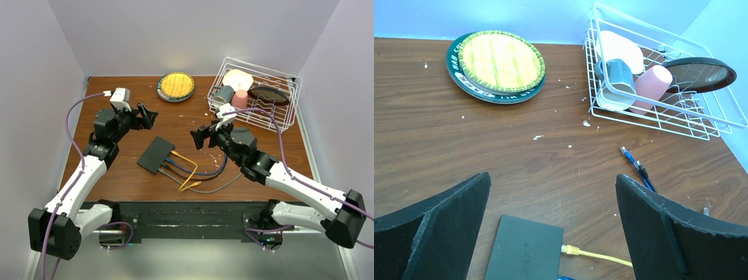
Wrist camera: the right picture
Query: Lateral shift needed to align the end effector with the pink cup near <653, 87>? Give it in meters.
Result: right by 0.209 meters
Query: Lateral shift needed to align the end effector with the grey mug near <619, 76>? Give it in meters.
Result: right by 0.128 meters
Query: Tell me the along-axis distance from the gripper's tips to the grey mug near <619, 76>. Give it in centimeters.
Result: about 34.5 centimeters
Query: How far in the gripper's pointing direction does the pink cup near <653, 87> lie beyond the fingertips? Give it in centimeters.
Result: about 34.6 centimeters
